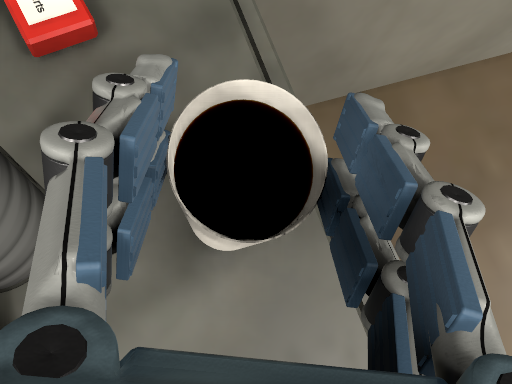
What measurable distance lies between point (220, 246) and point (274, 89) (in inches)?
2.94

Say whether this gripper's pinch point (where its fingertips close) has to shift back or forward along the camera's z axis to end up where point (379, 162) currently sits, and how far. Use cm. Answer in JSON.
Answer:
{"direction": "back", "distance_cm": 2.9}

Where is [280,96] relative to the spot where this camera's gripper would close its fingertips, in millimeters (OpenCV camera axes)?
(11, -28, 28)

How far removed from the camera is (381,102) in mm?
150

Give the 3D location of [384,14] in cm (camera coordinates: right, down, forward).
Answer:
(30.6, -42.2, 99.9)

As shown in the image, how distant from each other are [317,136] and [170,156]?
6.0 cm

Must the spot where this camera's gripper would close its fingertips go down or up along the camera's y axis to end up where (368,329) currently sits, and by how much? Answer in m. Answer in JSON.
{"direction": "down", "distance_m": 0.053}

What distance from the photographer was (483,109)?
1.555 m

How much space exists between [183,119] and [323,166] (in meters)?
0.058

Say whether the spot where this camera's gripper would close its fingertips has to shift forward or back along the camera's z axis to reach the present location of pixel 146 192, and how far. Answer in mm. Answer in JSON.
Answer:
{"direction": "back", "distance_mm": 21}

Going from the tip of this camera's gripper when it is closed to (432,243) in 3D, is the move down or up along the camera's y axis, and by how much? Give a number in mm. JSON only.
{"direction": "down", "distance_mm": 23}

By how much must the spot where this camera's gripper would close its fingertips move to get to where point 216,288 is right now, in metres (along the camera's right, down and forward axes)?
(-0.020, 0.064, 0.078)

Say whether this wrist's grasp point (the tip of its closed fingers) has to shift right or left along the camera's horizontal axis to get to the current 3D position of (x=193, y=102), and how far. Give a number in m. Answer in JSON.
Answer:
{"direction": "left", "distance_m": 0.024}

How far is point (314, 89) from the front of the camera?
1258 millimetres

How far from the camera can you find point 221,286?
0.744ft

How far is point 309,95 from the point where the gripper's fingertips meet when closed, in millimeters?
1184

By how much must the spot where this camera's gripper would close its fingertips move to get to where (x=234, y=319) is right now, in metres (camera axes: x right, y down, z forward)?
(-0.011, 0.080, 0.074)

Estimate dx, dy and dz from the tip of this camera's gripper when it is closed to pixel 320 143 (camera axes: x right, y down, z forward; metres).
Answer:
(0.027, -0.007, 0.022)

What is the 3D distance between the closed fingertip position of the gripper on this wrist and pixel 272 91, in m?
0.041

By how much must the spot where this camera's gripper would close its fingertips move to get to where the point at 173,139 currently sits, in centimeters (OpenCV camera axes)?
(-3.1, -0.8, 1.3)
